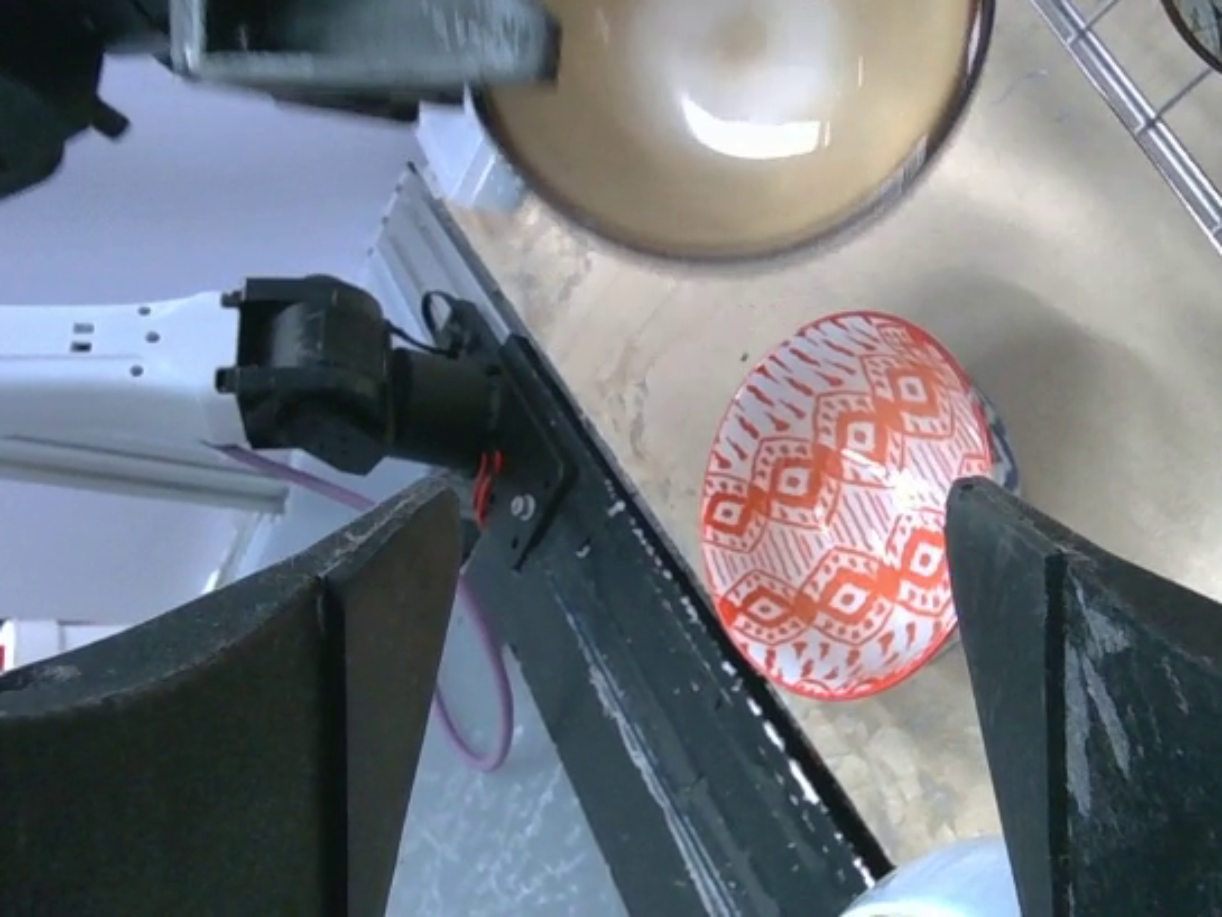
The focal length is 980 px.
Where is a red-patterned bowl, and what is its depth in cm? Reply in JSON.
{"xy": [857, 422], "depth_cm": 34.3}
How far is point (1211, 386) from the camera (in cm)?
27.2
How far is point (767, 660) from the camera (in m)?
0.308
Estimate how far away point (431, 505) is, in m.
0.134
